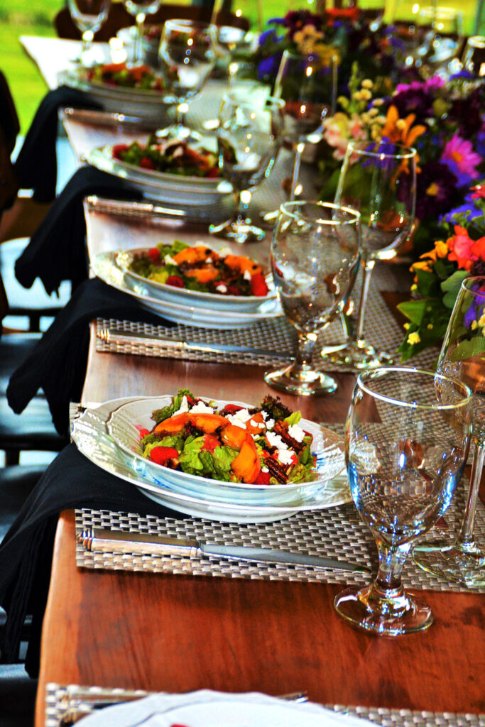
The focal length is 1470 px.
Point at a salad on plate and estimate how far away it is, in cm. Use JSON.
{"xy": [230, 441], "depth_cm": 112.9}
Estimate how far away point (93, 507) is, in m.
1.121
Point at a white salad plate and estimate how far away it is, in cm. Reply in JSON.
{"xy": [180, 501], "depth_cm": 111.2}
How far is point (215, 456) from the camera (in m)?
1.115
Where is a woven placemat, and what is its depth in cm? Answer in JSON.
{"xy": [265, 334], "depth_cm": 155.5}
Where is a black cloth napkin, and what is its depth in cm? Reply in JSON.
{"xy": [70, 349], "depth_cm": 157.4}
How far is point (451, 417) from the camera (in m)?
0.996
